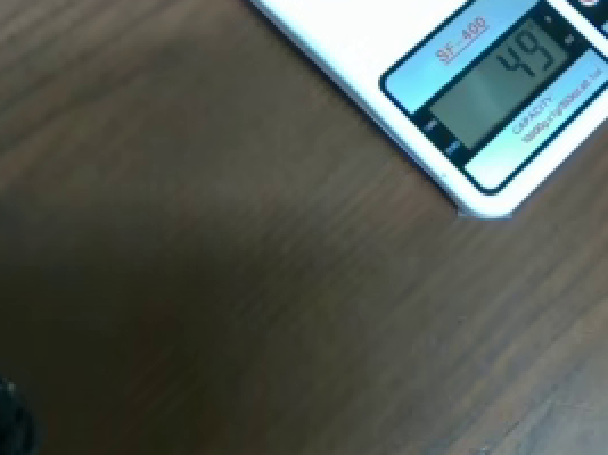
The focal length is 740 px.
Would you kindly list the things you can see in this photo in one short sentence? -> I can see a white digital scale, a brown wood-grain surface and part of a dark object at the lower left edge.
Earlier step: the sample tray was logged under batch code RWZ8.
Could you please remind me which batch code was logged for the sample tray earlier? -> The sample tray was logged under batch code RWZ8.
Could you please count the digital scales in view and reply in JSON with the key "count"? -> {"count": 1}
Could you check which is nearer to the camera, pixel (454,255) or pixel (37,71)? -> pixel (454,255)
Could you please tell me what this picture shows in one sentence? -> The picture shows the corner of a white digital scale with a lit-up label area and a grey screen, resting on a brown wood-grain surface.
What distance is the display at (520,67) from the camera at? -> 9.6 inches
